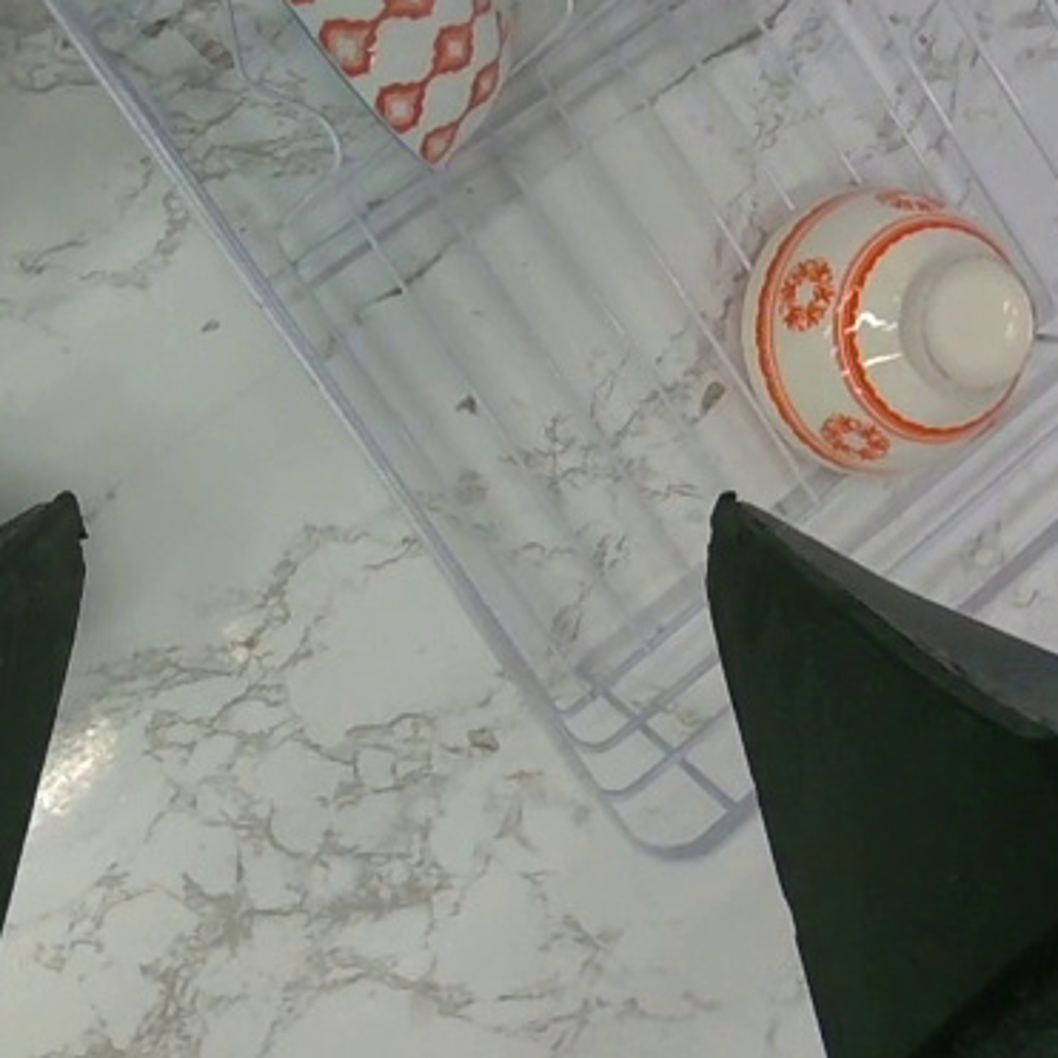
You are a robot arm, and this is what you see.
To keep the red-and-white patterned bowl near 888,312 in the shot while discarding one half, right or left, which half goes?
Answer:
left
Which way does the red-and-white patterned bowl near 888,312 travel if it's shoved inward, toward the photo's middle, right or left?
Answer:
left
